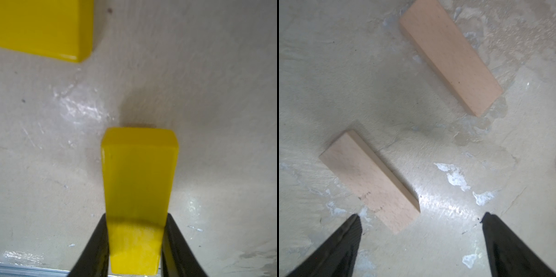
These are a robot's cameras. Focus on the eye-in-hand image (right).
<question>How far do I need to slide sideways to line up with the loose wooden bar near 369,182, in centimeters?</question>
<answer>4.7 centimeters to the left</answer>
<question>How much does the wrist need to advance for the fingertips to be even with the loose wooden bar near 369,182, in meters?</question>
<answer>~0.034 meters</answer>
